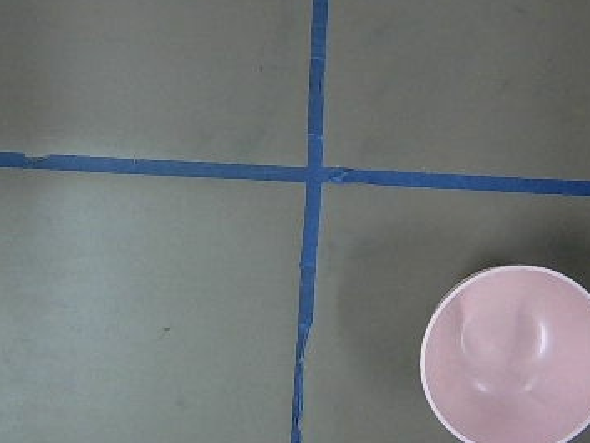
**Distance of the spot at pixel column 5, row 380 from the lens (inches)?**
21.4

**is the spot at pixel column 584, row 326 closer than 10 inches to the camera**
No

**What's the depth to the spot at pixel column 211, row 259 (inches)?**
20.6

**The spot at pixel column 172, row 273 is how far from the spot at pixel column 580, row 97 (inches)?**
11.6

**Report the depth value at the spot at pixel column 331, row 7. Answer in inches.**
19.5

**distance from camera to the spot at pixel column 172, row 273 (inches)?**
20.7

**How far away from the viewer does the spot at pixel column 572, row 91 sit (inches)?**
19.6

